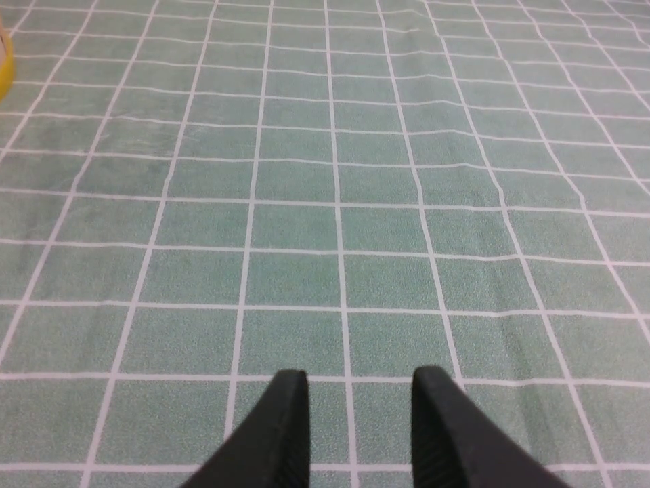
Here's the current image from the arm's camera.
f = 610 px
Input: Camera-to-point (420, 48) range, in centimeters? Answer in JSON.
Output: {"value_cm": 50.4}
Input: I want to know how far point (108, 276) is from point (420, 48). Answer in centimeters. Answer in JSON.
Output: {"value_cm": 32.8}
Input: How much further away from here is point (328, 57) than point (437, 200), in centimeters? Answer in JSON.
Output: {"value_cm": 12.6}
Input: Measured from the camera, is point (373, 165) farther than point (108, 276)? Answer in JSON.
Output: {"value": true}
